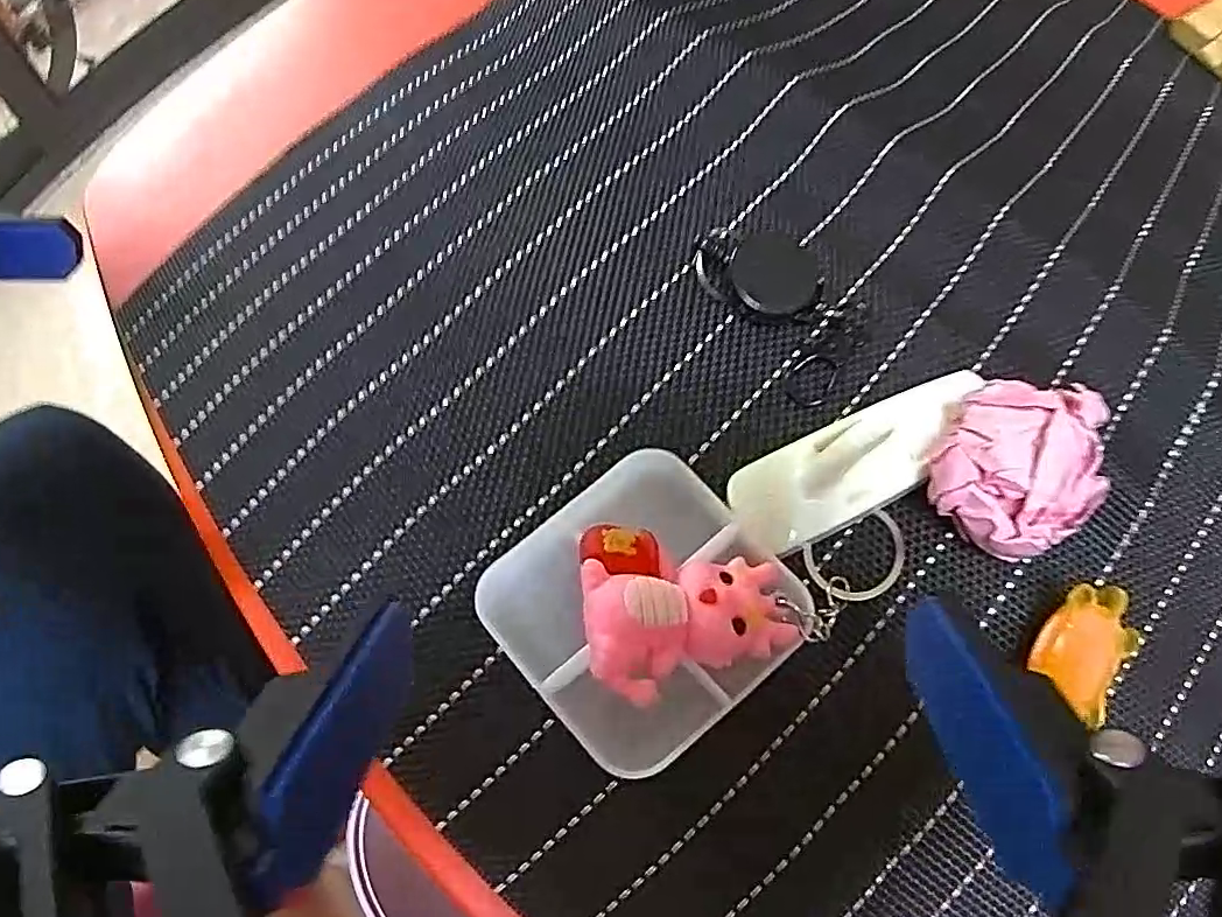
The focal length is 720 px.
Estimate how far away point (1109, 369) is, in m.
0.171
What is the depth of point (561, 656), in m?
0.143
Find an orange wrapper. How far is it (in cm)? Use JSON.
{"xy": [1080, 648], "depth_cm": 13.5}
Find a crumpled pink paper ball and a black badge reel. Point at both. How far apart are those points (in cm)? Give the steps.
Crumpled pink paper ball: at (1019, 483), depth ~ 13.5 cm
Black badge reel: at (766, 273), depth ~ 18.3 cm
Offset in the image plane ~ 6.9 cm
Depth offset = 18.3 - 13.5 = 4.8 cm
Total distance = sqrt(offset in the image plane**2 + depth offset**2) = sqrt(6.9**2 + 4.8**2) = 8.4 cm
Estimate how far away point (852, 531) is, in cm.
16.5
